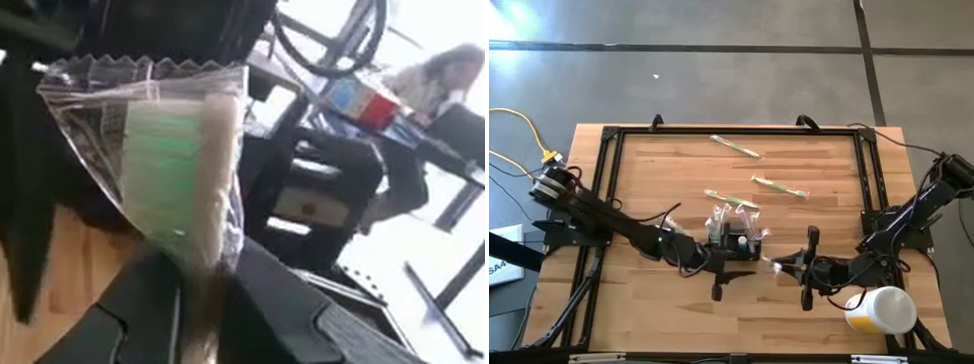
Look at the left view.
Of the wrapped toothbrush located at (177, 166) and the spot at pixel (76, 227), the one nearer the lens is the wrapped toothbrush located at (177, 166).
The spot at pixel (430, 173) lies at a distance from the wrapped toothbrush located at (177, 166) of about 3.623 m.
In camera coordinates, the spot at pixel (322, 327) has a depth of 0.071 m.
